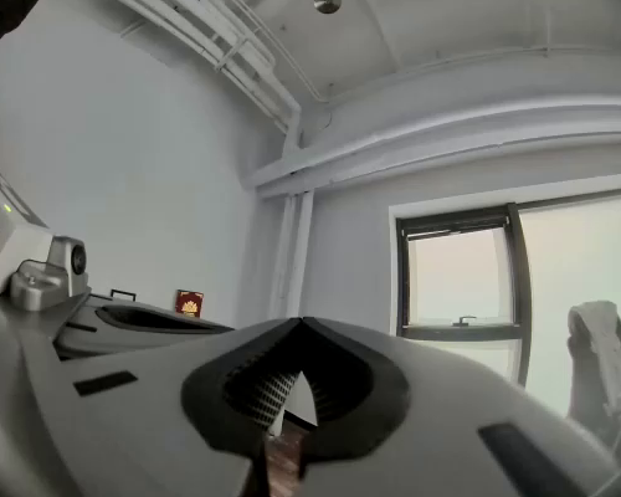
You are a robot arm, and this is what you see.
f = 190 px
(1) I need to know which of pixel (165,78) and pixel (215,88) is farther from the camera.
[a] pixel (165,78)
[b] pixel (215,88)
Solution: b
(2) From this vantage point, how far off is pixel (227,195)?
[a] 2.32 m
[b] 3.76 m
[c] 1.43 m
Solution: c
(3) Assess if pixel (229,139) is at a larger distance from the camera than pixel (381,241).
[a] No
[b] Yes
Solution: b
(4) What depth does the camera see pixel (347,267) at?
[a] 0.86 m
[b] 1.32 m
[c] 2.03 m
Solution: b
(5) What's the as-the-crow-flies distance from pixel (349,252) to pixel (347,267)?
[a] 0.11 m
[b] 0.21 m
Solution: a
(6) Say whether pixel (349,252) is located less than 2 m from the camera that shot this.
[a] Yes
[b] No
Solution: a
